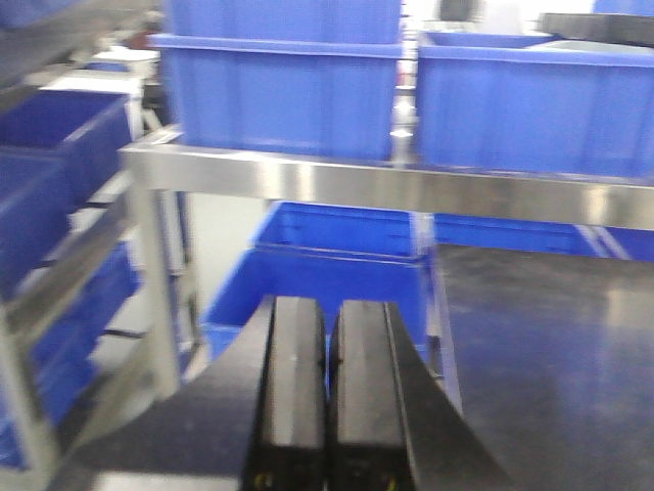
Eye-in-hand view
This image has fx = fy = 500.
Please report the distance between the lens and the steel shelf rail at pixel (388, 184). Roughly 27.5 inches from the viewpoint.
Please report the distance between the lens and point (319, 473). Roughly 3.1 inches from the viewpoint.
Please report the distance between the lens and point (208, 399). Roughly 3.0 inches from the viewpoint.
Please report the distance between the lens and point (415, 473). Roughly 2.6 inches from the viewpoint.
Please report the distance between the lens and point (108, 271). Roughly 55.0 inches from the viewpoint.
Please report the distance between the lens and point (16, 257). Roughly 37.9 inches from the viewpoint.
